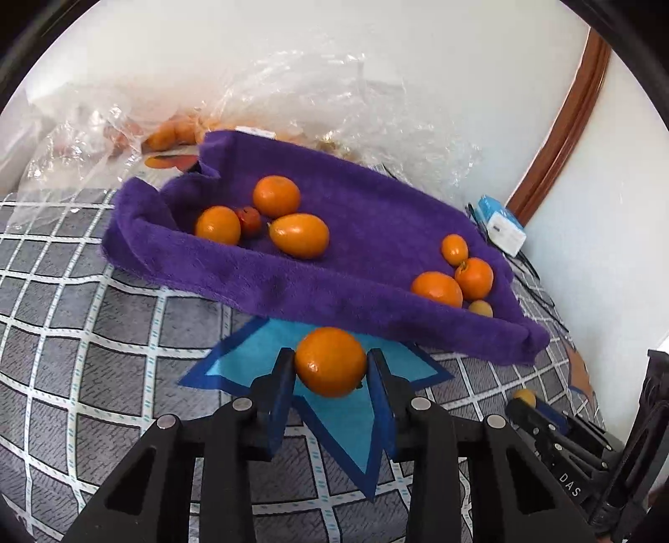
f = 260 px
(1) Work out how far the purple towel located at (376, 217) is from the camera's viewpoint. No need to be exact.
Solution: Approximately 0.27 metres
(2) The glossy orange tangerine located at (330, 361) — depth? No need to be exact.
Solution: Approximately 0.10 metres
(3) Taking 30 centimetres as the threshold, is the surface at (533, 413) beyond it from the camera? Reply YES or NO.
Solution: NO
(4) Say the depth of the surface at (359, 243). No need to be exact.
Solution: Approximately 0.23 metres
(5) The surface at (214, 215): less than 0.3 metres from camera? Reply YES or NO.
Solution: YES
